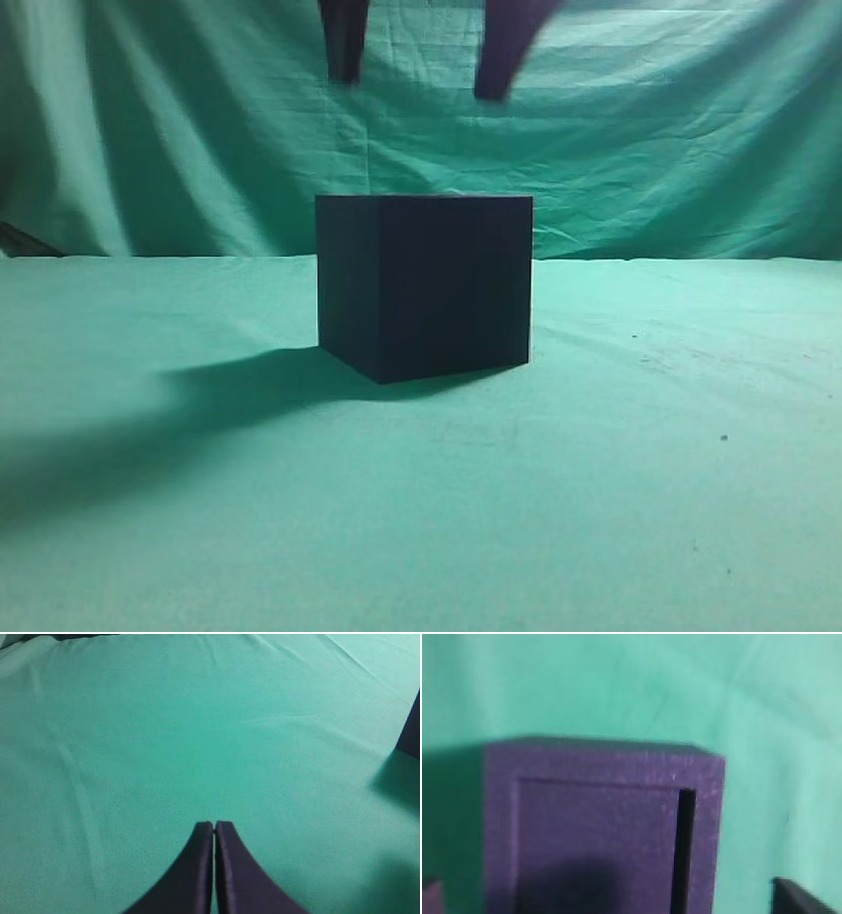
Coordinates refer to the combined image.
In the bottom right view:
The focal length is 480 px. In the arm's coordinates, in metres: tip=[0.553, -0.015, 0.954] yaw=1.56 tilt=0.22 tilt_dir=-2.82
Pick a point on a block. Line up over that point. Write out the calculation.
Block: at (593, 864)
Spot straight below the gripper: (610, 809)
Error right in the image ≈ -0.006 m
Error up in the image ≈ -0.020 m
Image right, in the arm's axes = (cos(yaw), sin(yaw)) = (cos(1.56), sin(1.56)) = (0.011, 1.000)
Image up, in the arm's axes = (-sin(yaw), cos(yaw)) = (-1.000, 0.011)
Move = error right * image right + error up * image up = -0.006 * (0.011, 1.000) + (-0.020) * (-1.000, 0.011) = (0.020, -0.006) m
Goal = tip + move = (0.553, -0.015) + (0.020, -0.006) = (0.573, -0.021) m
Length of the move = sqrt(0.020^2 + (-0.006)^2) = 0.021 m
Lined up before the move (within 0.02 m)? 0.021 >= 0.02, so no
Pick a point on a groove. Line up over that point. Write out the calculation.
Groove: at (498, 860)
Spot straight below the gripper: (610, 809)
Error right in the image ≈ -0.041 m
Error up in the image ≈ -0.018 m
Image right, in the arm's axes = (cos(yaw), sin(yaw)) = (cos(1.56), sin(1.56)) = (0.011, 1.000)
Image up, in the arm's axes = (-sin(yaw), cos(yaw)) = (-1.000, 0.011)
Move = error right * image right + error up * image up = -0.041 * (0.011, 1.000) + (-0.018) * (-1.000, 0.011) = (0.018, -0.041) m
Goal = tip + move = (0.553, -0.015) + (0.018, -0.041) = (0.571, -0.056) m
Length of the move = sqrt(0.018^2 + (-0.041)^2) = 0.045 m
Lined up before the move (within 0.02 m)? 0.045 >= 0.02, so no
